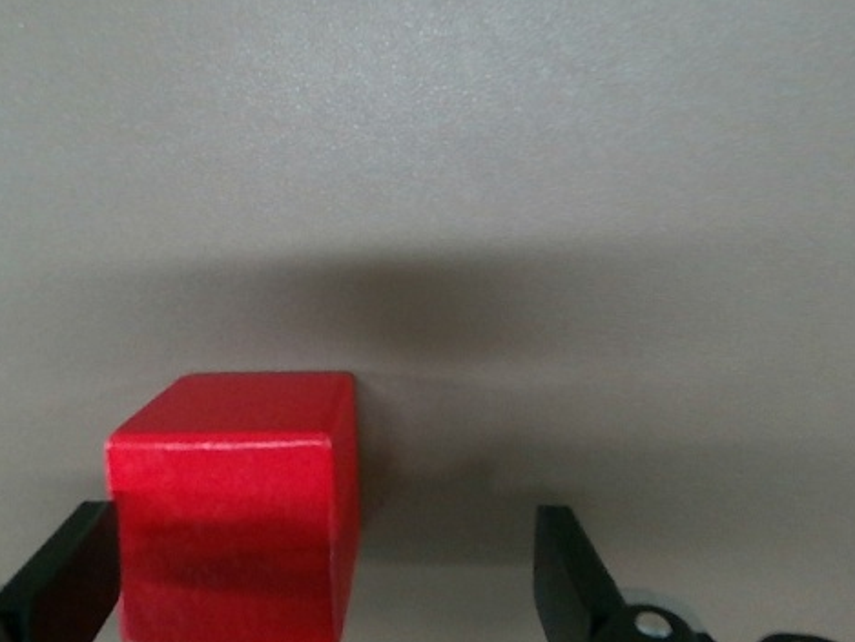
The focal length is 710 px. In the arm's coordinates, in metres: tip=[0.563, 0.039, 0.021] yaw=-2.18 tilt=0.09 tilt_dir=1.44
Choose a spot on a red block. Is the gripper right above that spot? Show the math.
Red block: pixel (239, 513)
Where the gripper would land: (329, 521)
Error right in the picture ~ -0.016 m
Error up in the picture ~ 0.012 m
Picture right, in the arm's axes = (cos(yaw), sin(yaw)) = (cos(-2.18), sin(-2.18)) = (-0.572, -0.820)
Picture up, in the arm's axes = (-sin(yaw), cos(yaw)) = (0.820, -0.572)
Move = error right * picture right + error up * picture up = -0.016 * (-0.572, -0.820) + 0.012 * (0.820, -0.572) = (0.019, 0.006) m
Target = tip + move = (0.563, 0.039) + (0.019, 0.006) = (0.582, 0.045) m
Distance to move = sqrt(0.019**2 + 0.006**2) = 0.01992 m
Lined up (within 0.02 m)? 0.01992 < 0.02, so yes
